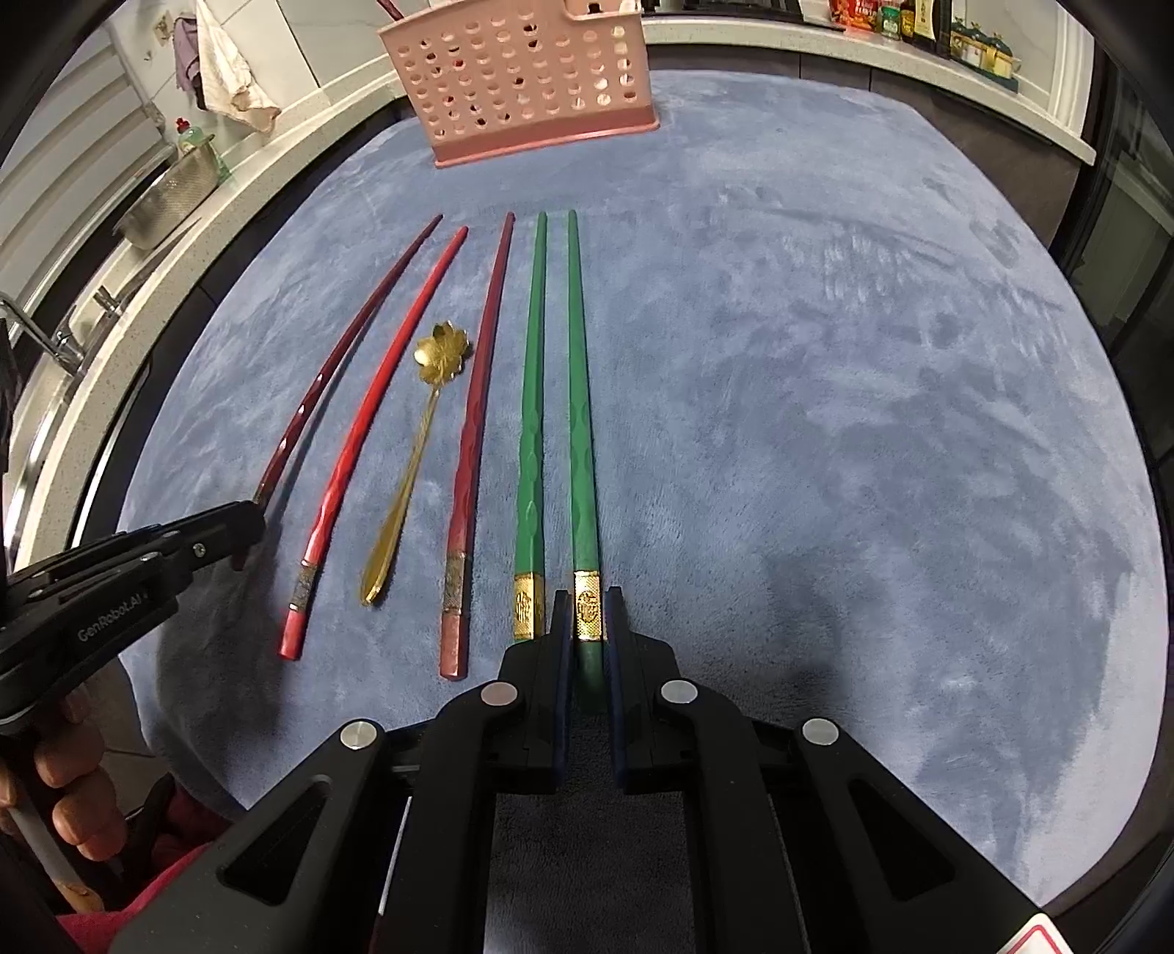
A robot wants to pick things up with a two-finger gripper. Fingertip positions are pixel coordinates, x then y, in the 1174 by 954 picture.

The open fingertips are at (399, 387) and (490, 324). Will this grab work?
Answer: Yes

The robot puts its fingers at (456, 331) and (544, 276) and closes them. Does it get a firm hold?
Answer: No

